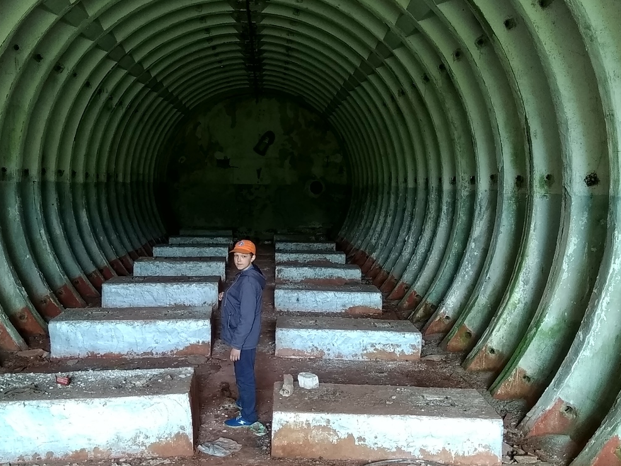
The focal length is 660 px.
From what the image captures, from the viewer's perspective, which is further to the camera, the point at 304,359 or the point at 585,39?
the point at 304,359

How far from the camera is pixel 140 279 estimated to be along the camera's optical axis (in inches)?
346

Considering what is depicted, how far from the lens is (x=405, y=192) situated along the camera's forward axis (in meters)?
12.2

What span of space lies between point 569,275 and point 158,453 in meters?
3.44

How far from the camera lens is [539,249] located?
20.1 feet

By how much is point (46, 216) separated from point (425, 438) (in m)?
7.30

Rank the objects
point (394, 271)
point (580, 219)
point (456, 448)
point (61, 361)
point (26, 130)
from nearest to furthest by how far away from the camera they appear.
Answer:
1. point (456, 448)
2. point (580, 219)
3. point (61, 361)
4. point (26, 130)
5. point (394, 271)

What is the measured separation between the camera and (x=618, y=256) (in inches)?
186

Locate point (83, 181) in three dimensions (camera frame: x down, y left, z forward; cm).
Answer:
(-88, 392, 1128)

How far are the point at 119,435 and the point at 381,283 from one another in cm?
726

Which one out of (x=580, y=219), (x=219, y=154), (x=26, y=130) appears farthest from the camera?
(x=219, y=154)

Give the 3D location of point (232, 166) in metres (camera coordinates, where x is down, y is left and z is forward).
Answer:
(-1.92, 2.26, 19.13)

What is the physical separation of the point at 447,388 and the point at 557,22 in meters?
2.99

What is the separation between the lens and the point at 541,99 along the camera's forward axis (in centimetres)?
613

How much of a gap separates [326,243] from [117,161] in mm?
4712

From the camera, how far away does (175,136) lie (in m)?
18.7

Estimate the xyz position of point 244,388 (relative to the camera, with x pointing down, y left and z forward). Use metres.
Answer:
(1.21, 0.51, 5.08)

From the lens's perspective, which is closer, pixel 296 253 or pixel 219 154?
pixel 296 253

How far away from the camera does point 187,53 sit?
1163 cm

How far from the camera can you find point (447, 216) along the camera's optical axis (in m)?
9.36

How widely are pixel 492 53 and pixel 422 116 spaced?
308 centimetres

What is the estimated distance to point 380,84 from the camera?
10.8 meters

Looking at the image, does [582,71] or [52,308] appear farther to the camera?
[52,308]
